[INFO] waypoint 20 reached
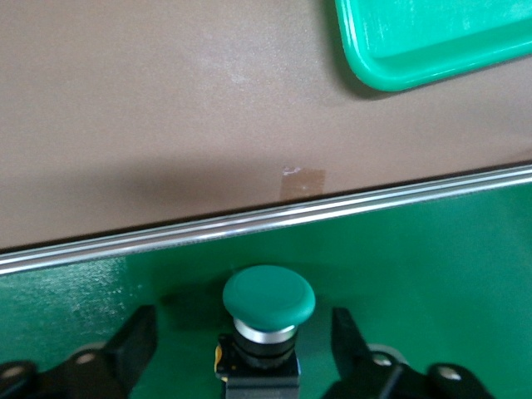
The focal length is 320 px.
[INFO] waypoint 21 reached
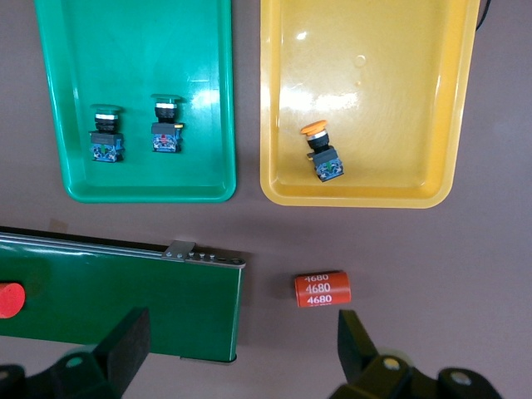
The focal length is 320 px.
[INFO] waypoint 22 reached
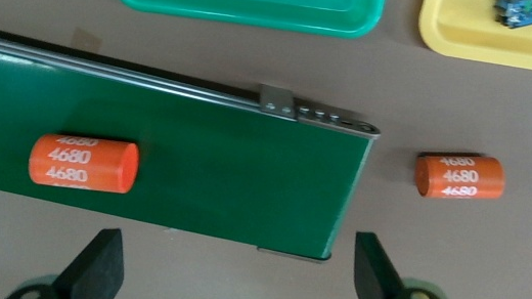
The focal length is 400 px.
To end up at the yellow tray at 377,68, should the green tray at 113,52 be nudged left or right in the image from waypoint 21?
right
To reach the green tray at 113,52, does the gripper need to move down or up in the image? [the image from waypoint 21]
up
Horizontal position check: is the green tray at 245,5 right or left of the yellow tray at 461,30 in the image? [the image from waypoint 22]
left
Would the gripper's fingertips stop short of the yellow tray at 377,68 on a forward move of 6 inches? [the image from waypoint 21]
yes
